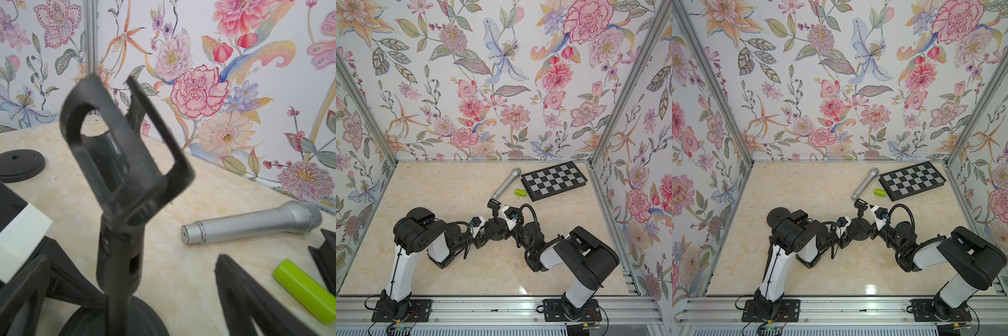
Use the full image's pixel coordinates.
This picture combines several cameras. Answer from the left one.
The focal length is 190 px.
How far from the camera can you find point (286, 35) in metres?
0.415

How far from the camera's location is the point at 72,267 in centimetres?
16.0

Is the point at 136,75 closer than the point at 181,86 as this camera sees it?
No

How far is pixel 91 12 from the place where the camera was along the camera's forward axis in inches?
23.93

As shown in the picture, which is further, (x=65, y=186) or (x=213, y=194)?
(x=213, y=194)

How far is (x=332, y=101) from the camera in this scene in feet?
1.367

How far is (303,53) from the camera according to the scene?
0.413 metres

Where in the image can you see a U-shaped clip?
(120, 145)

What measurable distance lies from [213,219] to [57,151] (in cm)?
39.5

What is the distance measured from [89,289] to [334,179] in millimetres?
505

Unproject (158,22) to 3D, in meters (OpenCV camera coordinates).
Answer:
(-0.032, -0.391, 0.534)

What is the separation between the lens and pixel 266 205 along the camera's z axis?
428mm

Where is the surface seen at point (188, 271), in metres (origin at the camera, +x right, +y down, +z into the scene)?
(0.024, 0.127, 0.263)

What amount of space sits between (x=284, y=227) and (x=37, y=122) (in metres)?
0.739

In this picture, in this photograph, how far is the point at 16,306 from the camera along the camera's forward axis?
6.3cm

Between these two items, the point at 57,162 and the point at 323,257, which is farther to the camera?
the point at 57,162

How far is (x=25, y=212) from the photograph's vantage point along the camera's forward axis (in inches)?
3.89

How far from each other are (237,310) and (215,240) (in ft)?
0.684
